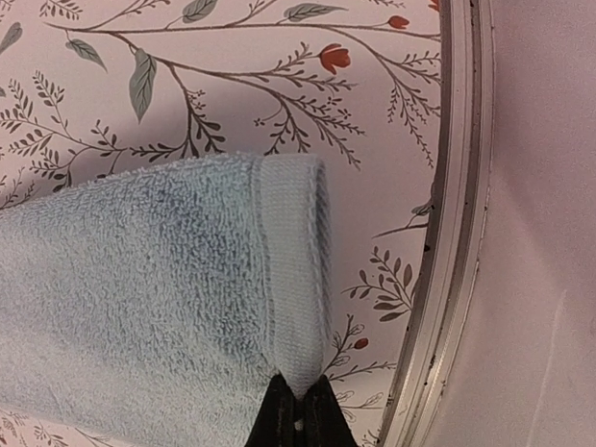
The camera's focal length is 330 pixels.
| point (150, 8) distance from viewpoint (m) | 0.140 |
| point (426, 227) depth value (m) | 0.156 |
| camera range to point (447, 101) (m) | 0.162 |
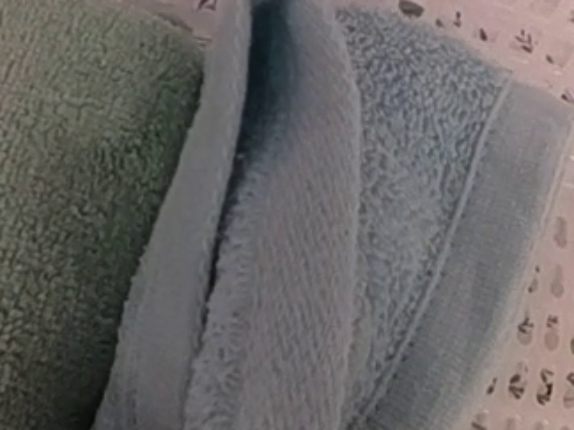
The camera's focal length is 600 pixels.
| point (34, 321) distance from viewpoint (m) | 0.098 |
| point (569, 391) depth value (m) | 0.165 |
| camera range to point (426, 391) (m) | 0.101 |
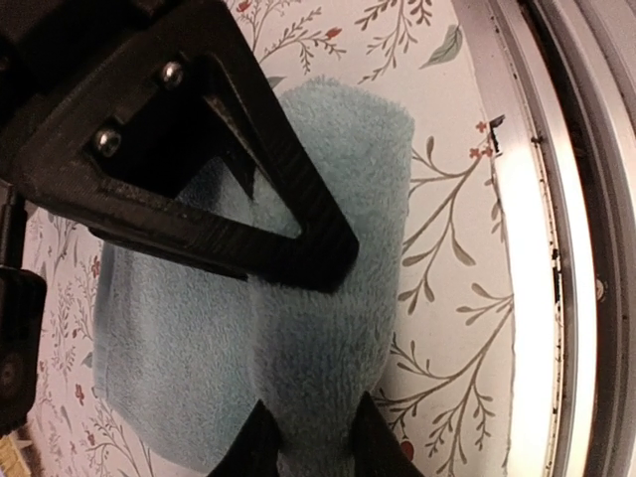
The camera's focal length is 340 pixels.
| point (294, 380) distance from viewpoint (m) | 0.088 |
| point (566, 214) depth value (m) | 0.098 |
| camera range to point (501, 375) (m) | 0.094 |
